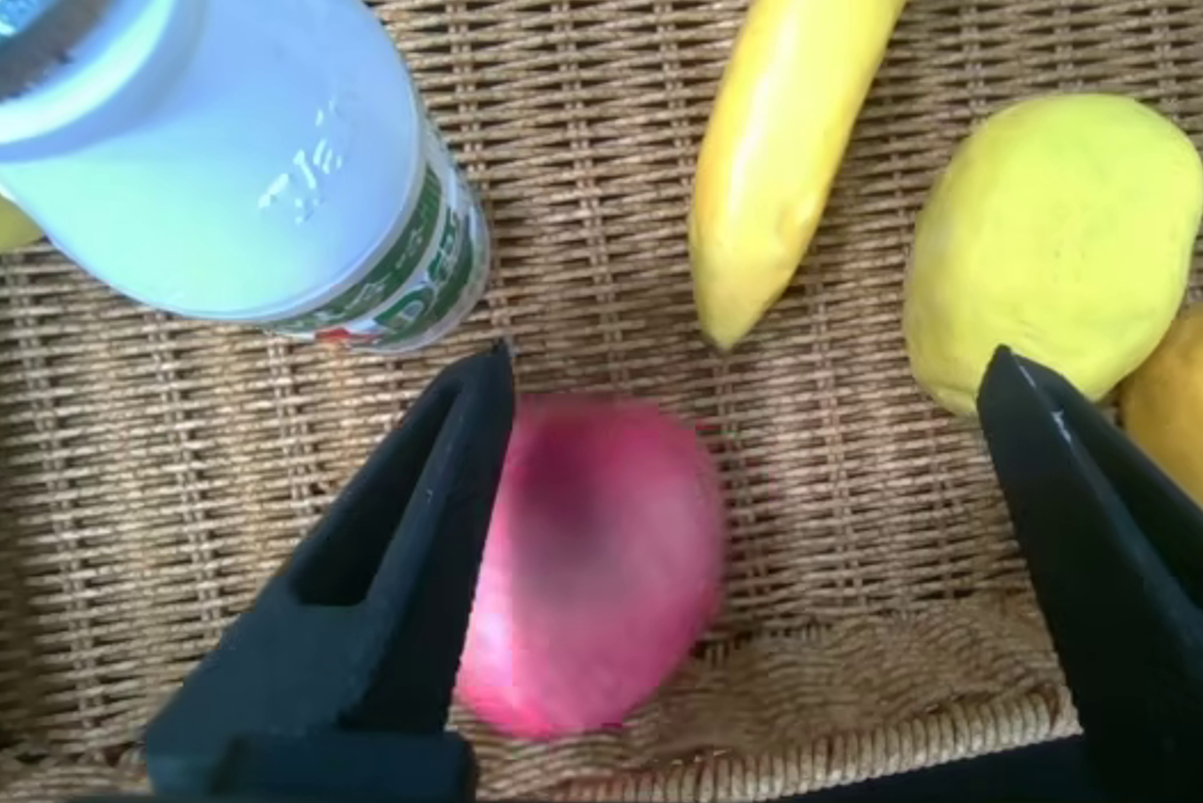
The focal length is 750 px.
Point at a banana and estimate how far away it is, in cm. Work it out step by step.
Position in the image: (787, 129)
Edge pixels: (708, 127), (833, 177)
Apparent size = sqrt((833 - 708)^2 + (177 - 127)^2) = 135 px
Real size: about 3.3 cm
Depth = focal length * real size / apparent size = 750 * 3.3 / 135 = 18.3 cm
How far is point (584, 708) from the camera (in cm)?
15.2
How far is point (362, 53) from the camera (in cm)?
8.9
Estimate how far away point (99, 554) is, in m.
0.19
